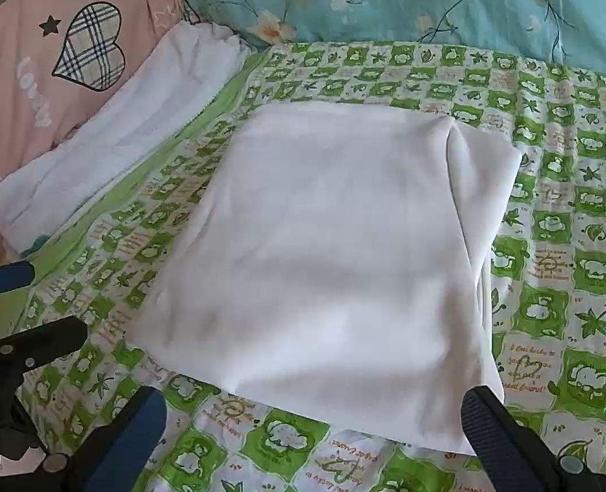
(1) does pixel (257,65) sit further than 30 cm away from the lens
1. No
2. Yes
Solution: 2. Yes
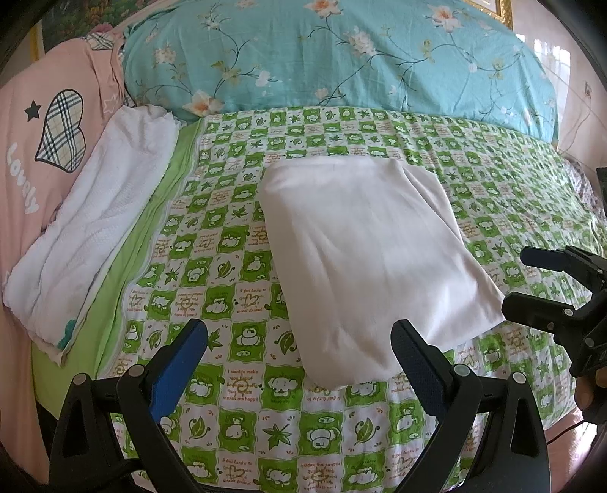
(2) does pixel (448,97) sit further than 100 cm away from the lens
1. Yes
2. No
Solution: 2. No
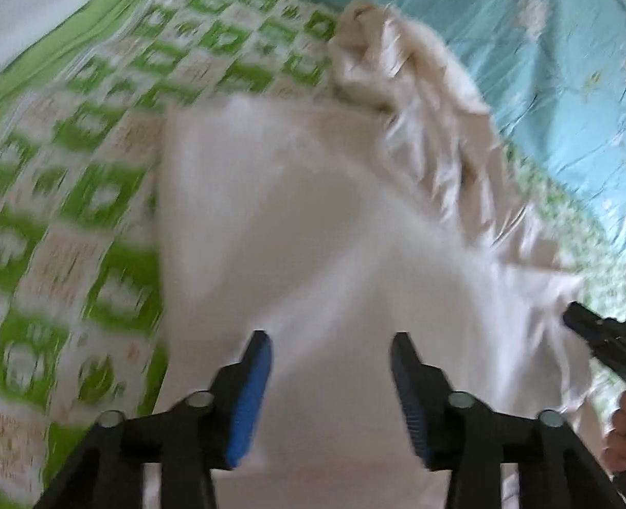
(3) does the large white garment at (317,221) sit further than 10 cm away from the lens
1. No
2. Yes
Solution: 2. Yes
